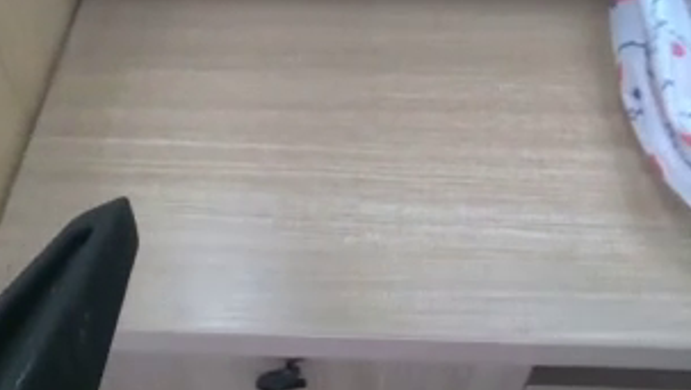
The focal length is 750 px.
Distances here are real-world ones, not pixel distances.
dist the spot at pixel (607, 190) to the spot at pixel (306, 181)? 7.1 inches
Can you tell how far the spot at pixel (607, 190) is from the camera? 17.8 inches
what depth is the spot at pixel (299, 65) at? 20.3 inches
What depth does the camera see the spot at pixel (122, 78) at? 20.0 inches
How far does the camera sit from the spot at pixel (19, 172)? 18.2 inches
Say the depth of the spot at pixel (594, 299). 16.0 inches
